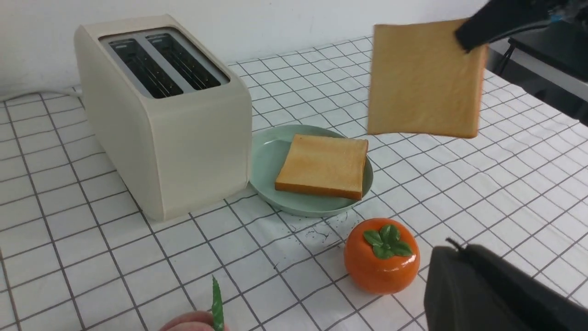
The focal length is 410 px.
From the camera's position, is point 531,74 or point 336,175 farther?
point 531,74

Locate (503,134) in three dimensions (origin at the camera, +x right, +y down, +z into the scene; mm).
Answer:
(372, -66, 751)

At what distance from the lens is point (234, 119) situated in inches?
17.47

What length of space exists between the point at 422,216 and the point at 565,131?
43.6 cm

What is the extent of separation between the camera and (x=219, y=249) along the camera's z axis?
475 mm

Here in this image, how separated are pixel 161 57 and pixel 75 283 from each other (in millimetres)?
253

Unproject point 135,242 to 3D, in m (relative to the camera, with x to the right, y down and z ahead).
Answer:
(-0.178, 0.080, 0.460)

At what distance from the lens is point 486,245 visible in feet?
1.758

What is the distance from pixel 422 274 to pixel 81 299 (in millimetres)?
369

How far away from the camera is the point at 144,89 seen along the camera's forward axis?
0.404m

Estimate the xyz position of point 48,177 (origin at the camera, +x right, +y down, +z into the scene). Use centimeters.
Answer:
(-30.6, 0.8, 51.3)

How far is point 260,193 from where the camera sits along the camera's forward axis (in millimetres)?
528

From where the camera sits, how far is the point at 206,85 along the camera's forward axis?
0.460 meters

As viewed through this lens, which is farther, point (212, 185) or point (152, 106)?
point (212, 185)

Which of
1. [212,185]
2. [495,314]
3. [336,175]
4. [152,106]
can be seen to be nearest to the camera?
[495,314]

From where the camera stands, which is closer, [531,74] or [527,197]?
[527,197]

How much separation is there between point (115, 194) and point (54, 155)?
0.112 metres

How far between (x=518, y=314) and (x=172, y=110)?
361mm

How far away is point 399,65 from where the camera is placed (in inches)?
17.66

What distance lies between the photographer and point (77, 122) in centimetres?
60.3

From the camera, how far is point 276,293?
441 mm

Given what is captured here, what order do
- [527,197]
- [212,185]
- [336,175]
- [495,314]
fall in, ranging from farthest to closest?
[527,197]
[336,175]
[212,185]
[495,314]

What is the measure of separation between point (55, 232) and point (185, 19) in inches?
16.80
